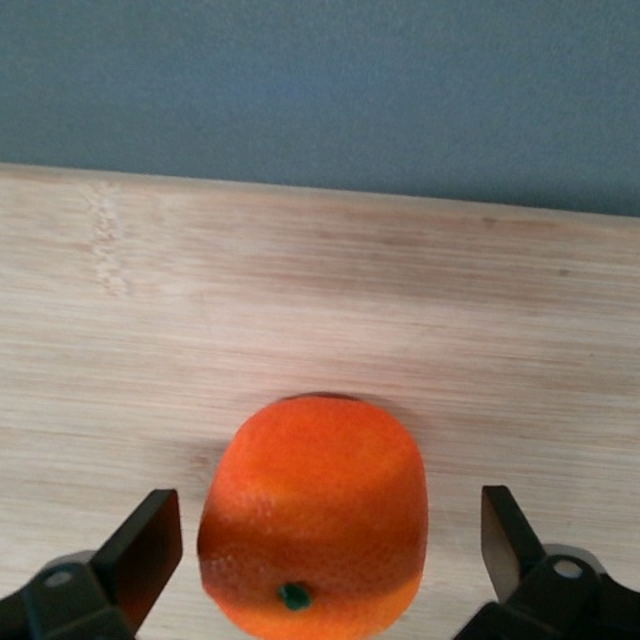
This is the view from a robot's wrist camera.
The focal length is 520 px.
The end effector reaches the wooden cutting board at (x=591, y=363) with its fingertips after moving 81 mm right, 51 mm up and 1 mm forward.
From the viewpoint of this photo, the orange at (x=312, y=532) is 130 mm away.
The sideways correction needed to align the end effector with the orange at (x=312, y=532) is 3 mm left.
